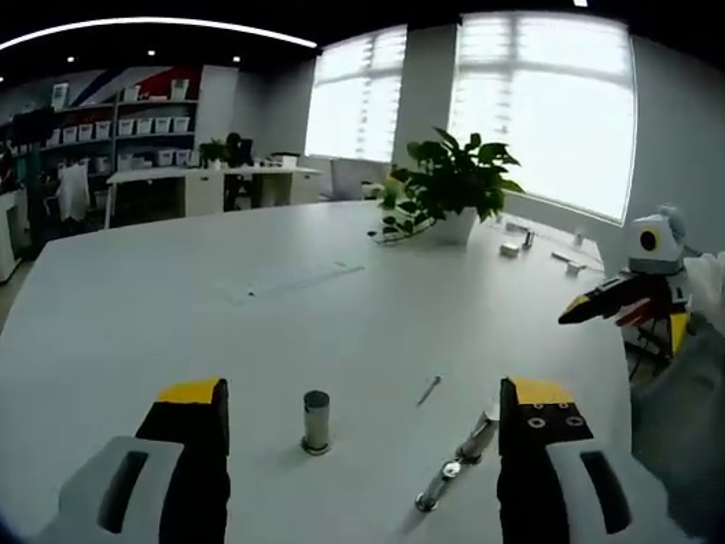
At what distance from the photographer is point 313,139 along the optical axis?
405.2 cm

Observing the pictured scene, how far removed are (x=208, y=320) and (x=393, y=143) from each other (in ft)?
10.099

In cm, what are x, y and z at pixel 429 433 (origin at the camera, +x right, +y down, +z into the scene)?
(6.5, 15.9, 24.9)

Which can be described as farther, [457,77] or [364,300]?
[457,77]

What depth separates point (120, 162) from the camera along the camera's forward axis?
3.215 metres

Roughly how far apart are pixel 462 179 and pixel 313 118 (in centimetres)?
391.1

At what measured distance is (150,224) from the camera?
2.380ft

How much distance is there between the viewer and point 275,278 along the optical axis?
526 millimetres

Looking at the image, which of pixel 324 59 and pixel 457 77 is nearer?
pixel 457 77

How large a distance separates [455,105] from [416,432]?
2.912 metres

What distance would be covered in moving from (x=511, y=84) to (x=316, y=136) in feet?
9.564

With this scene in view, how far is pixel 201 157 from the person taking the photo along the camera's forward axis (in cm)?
292.4

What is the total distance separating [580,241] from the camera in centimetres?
128.6

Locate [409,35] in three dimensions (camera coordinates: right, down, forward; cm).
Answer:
(54.8, -264.0, 243.5)

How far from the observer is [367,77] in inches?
123.35

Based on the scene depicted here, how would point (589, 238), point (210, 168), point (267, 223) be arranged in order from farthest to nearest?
point (210, 168)
point (589, 238)
point (267, 223)

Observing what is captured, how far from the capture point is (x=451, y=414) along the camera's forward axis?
10.73 inches

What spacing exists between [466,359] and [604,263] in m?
2.274

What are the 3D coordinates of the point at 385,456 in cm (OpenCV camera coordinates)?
(2.0, 16.5, 22.1)

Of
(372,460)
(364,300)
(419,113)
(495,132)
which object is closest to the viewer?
(372,460)

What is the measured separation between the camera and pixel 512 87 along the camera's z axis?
195.7cm

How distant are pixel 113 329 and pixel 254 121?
572.4 centimetres

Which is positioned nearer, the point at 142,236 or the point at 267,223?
the point at 142,236
